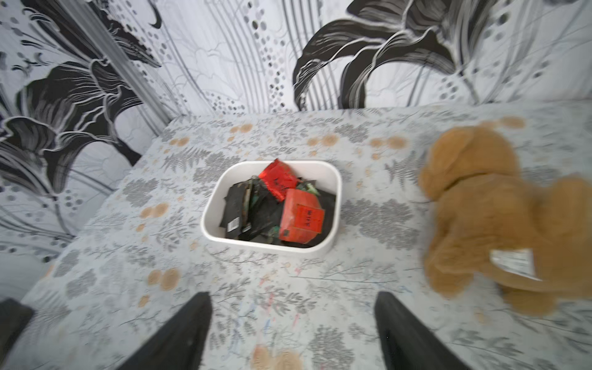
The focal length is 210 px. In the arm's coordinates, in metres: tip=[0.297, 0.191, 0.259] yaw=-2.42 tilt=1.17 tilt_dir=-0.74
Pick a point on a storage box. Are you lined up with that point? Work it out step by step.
Storage box: at (313, 170)
Spot straight below the gripper: (338, 348)
Error right in the picture ≈ -0.009 m
Error up in the picture ≈ 0.252 m
Picture right, in the arm's axes = (cos(yaw), sin(yaw)) = (cos(-2.42), sin(-2.42)) = (-0.751, -0.661)
Picture up, in the arm's axes = (-sin(yaw), cos(yaw)) = (0.661, -0.751)
Move = error right × picture right + error up × picture up = -0.009 × (-0.751, -0.661) + 0.252 × (0.661, -0.751) = (0.173, -0.183) m
New position = tip + move = (0.297, 0.191) + (0.173, -0.183) = (0.470, 0.008) m
Distance to move = √(0.173² + (-0.183)²) = 0.252 m
Lined up (within 0.02 m)? 0.252 ≥ 0.02, so no
